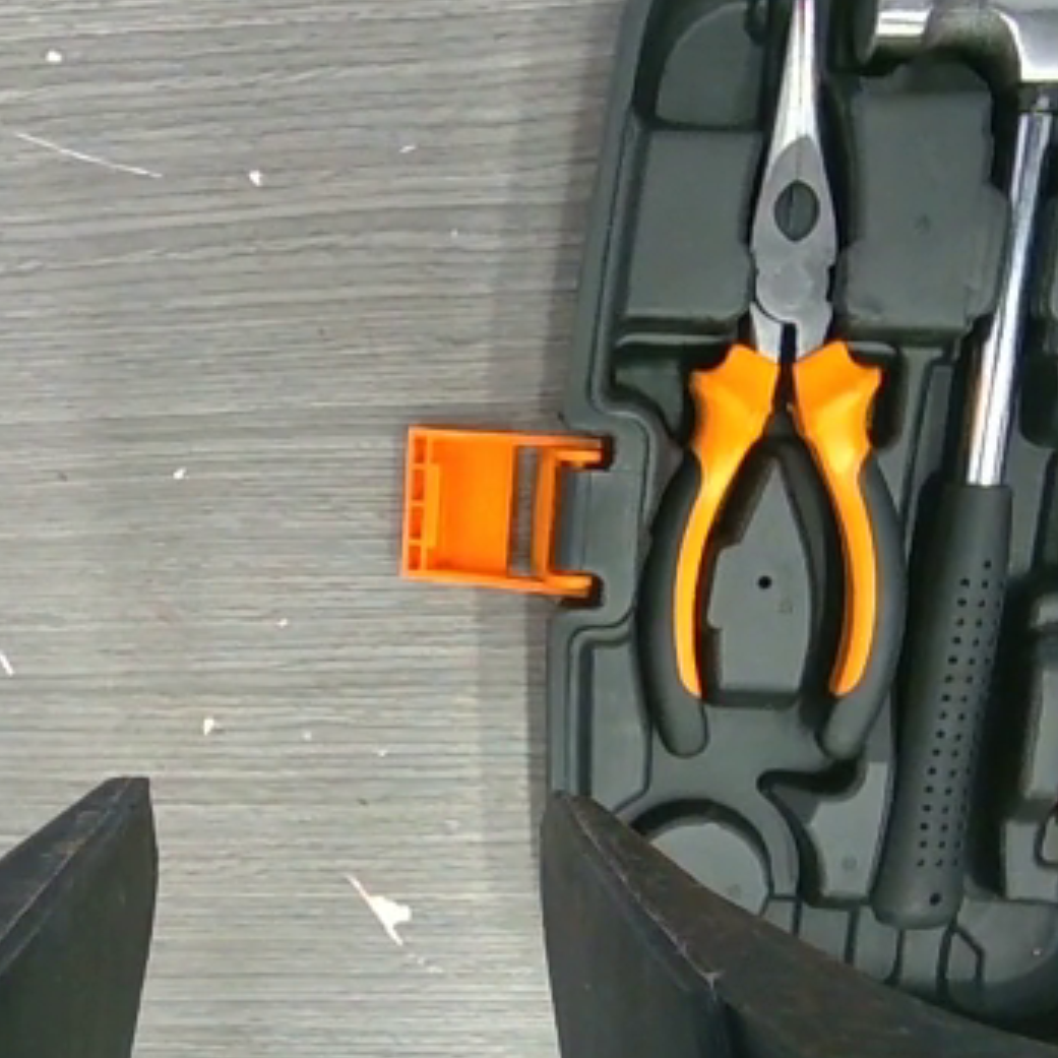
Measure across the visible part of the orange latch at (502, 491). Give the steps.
Real span ≈ 3.6 cm
Endpoints: (494, 586), (508, 435)
Span in the image = sqrt((508 - 494)^2 + (586 - 435)^2) = 152 px
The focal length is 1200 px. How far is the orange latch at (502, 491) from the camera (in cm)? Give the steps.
Depth = focal length * real span / span in the image = 1200 * 3.6 / 152 = 28.4 cm
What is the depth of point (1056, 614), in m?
0.267
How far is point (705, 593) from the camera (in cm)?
27.3
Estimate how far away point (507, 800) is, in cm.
31.2
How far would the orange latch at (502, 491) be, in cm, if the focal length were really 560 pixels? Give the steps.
Depth = focal length * real span / span in the image = 560 * 3.6 / 152 = 13.3 cm
